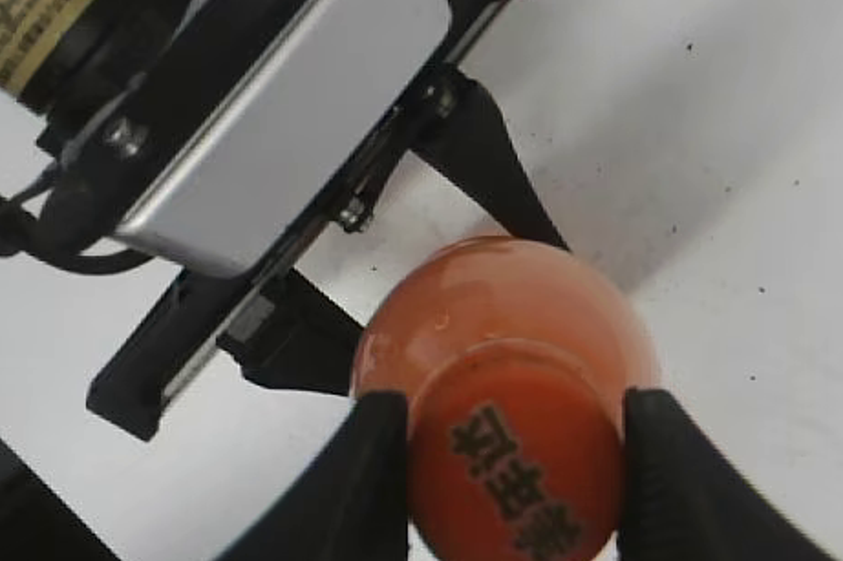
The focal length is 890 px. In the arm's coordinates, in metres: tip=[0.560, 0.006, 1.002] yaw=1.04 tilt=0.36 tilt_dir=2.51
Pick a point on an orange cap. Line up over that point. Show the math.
Orange cap: at (520, 490)
Spot straight below the gripper: (518, 463)
Error right in the image ≈ 0.001 m
Error up in the image ≈ -0.001 m
Image right, in the arm's axes = (cos(yaw), sin(yaw)) = (cos(1.04), sin(1.04)) = (0.506, 0.862)
Image up, in the arm's axes = (-sin(yaw), cos(yaw)) = (-0.862, 0.506)
Move = error right × image right + error up × image up = 0.001 × (0.506, 0.862) + (-0.001) × (-0.862, 0.506) = (0.001, 0.000) m
Target = tip + move = (0.560, 0.006) + (0.001, 0.000) = (0.561, 0.006) m
Length of the move = √(0.001² + 0.000²) = 0.001 m
Lined up before moving (within 0.02 m)? 0.001 < 0.02, so yes
